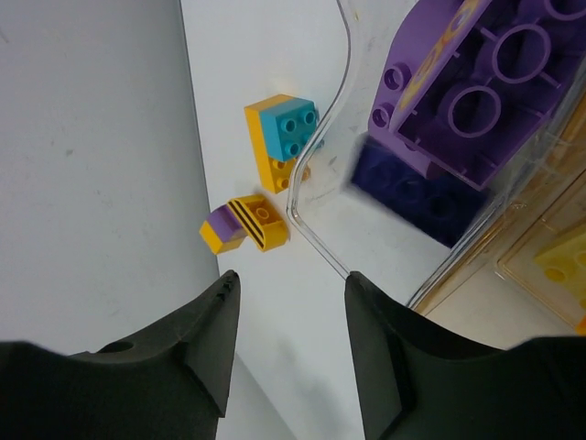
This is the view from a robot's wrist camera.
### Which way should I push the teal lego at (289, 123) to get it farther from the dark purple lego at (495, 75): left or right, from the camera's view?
Left

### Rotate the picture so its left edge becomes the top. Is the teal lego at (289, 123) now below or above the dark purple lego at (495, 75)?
Above

